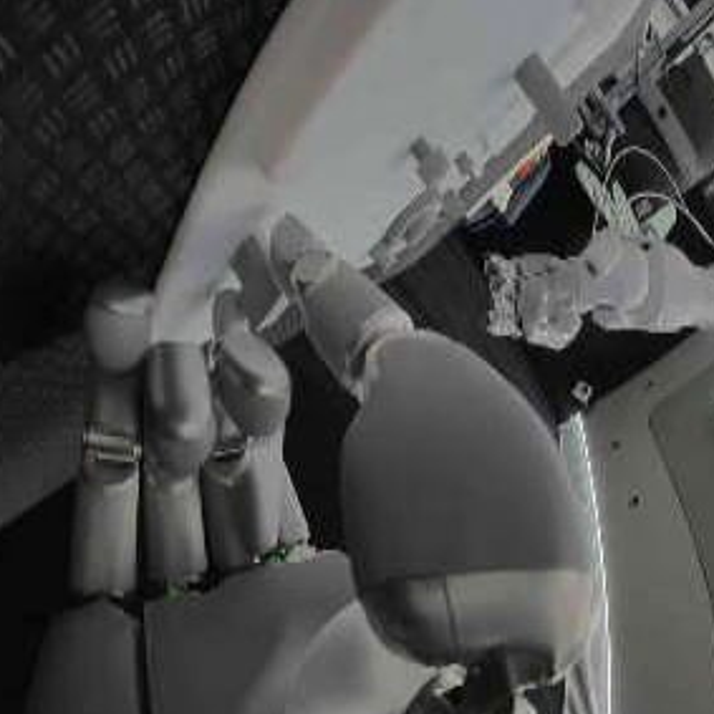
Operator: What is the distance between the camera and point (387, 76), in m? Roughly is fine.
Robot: 0.08
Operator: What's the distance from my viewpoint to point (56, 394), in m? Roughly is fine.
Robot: 0.10
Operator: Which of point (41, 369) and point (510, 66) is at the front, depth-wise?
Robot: point (41, 369)
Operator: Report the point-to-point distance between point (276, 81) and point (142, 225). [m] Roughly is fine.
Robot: 0.05
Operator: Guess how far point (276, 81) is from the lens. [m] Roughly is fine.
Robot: 0.07
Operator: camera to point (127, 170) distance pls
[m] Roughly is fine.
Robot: 0.06
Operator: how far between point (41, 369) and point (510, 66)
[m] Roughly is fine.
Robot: 0.22
